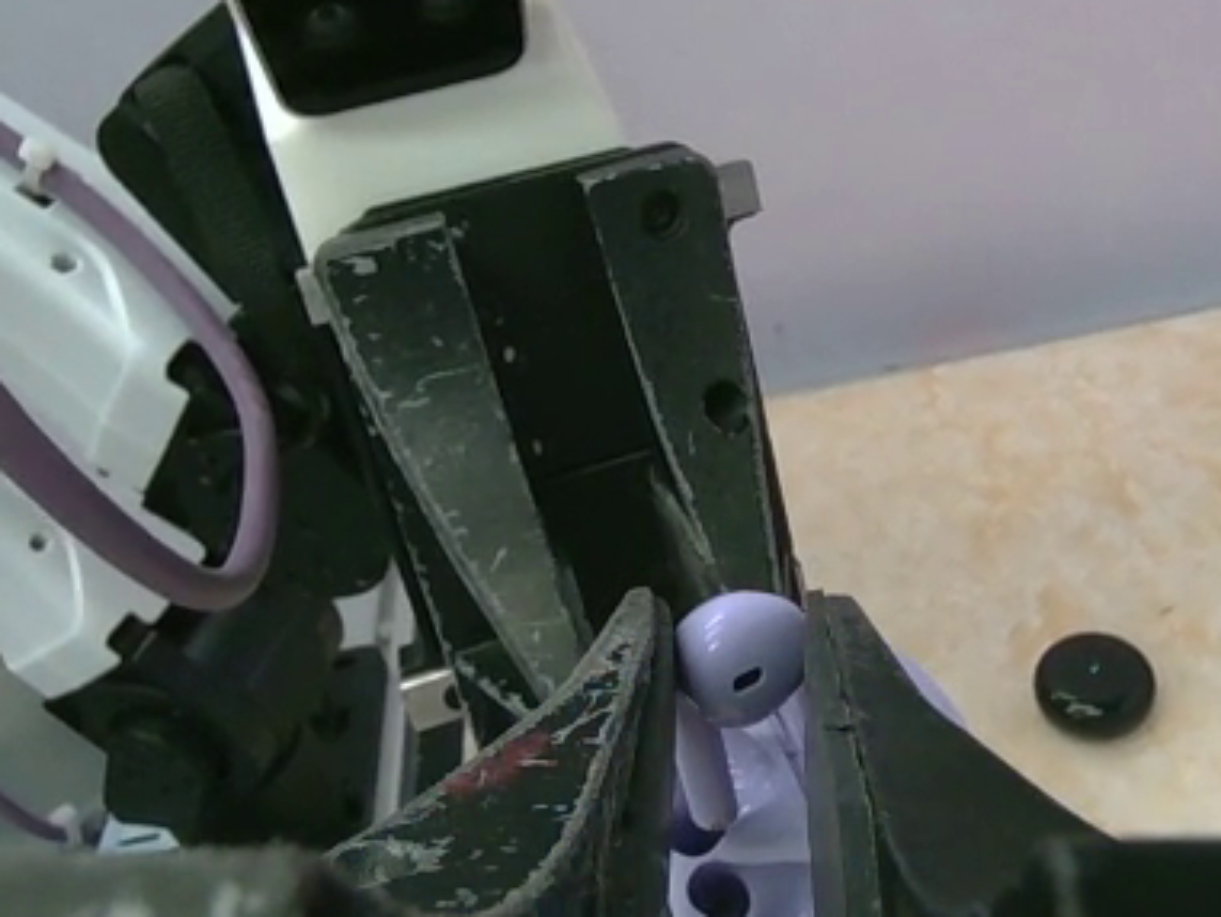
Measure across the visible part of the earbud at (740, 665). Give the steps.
Real size ~ 1.5 cm
Endpoints: (740, 591), (740, 726)
Size in the image = 726 - 591 = 135 px
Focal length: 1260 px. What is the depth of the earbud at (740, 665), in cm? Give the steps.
Depth = focal length * real size / size in the image = 1260 * 1.5 / 135 = 14.0 cm
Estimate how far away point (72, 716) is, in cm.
41.9
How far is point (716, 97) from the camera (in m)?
0.68
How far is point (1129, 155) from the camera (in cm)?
73.9
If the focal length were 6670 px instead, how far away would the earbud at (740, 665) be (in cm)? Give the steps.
Depth = focal length * real size / size in the image = 6670 * 1.5 / 135 = 74.1 cm
